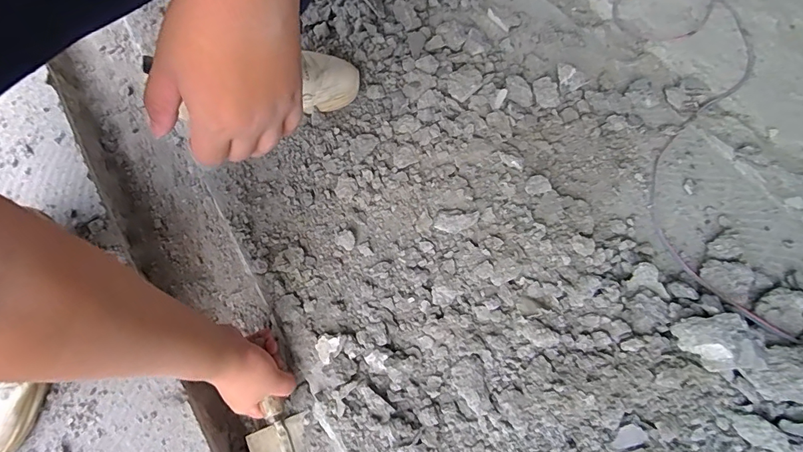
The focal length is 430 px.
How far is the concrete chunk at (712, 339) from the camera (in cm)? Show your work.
Edge pixels: (677, 346), (762, 341)
Physical span ≈ 9.5 cm
Span in the image = √((762 − 677)² + (346 − 341)²) = 85 px
Distance = focal length × physical span / span in the image = 430 × 9.5 / 85 = 48.1 cm
